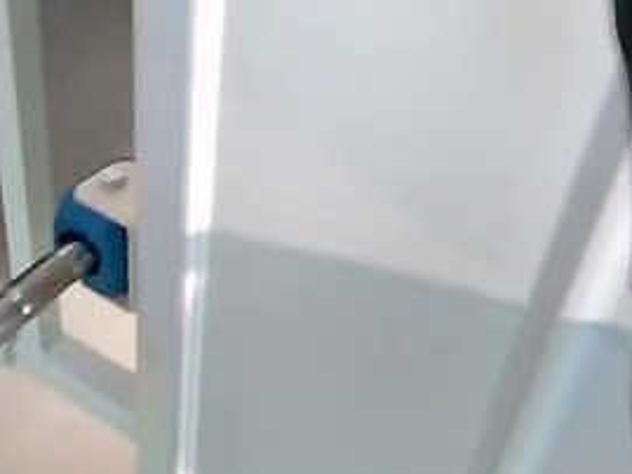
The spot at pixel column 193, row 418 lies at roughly 28.9 cm from the camera.
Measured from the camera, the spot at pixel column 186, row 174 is 23.2 cm away.
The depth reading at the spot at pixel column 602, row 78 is 14.6 cm.
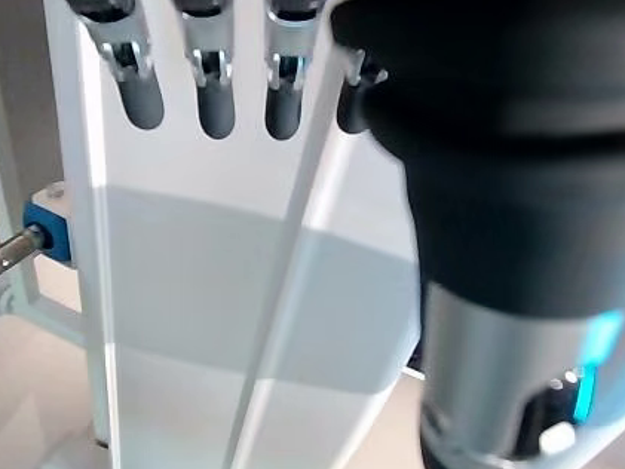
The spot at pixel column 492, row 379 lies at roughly 7.4 cm from the camera.
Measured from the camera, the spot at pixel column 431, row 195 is 6.3 cm away.
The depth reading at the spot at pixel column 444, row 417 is 8.5 cm.
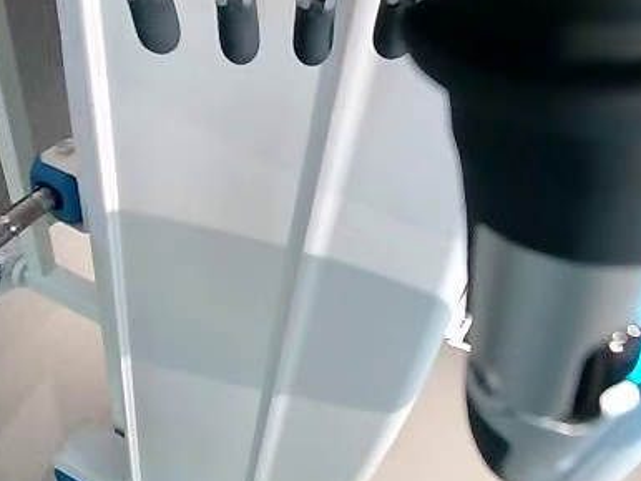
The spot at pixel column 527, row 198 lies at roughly 6.2 cm from the camera.
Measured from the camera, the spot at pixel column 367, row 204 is 20.5 cm away.
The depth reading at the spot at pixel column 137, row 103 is 23.1 cm.
